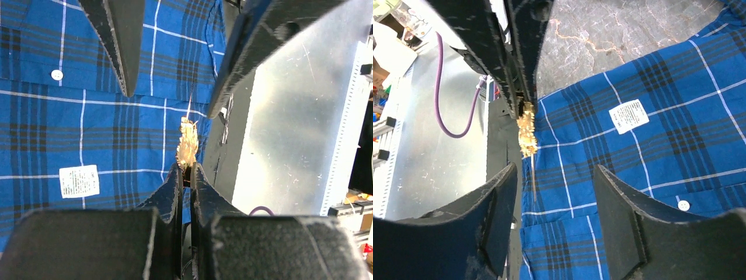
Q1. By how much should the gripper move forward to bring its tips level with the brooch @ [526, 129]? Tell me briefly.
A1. Close to 1.7 cm.

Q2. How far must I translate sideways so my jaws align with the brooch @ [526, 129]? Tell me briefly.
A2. Roughly 1.8 cm left.

